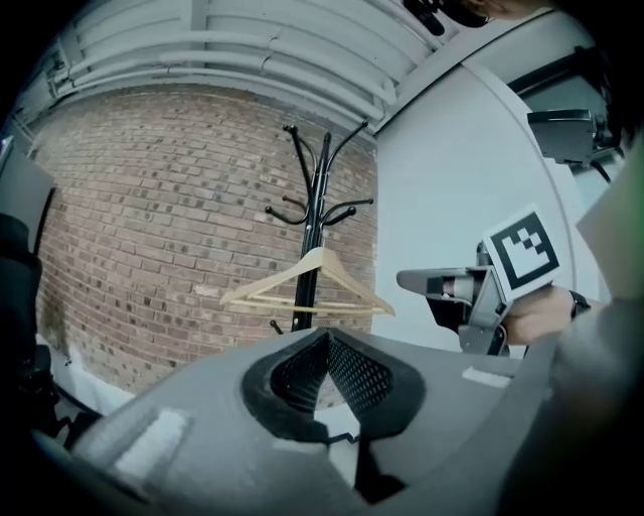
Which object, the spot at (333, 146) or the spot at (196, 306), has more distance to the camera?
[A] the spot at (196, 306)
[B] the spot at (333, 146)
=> B
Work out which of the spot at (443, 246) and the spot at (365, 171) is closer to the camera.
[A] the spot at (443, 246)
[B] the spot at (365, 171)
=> A
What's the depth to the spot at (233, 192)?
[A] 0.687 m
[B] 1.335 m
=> A
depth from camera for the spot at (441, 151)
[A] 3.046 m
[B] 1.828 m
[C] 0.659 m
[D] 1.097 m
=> C
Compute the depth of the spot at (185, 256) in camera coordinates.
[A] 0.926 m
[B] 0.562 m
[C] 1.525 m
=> B
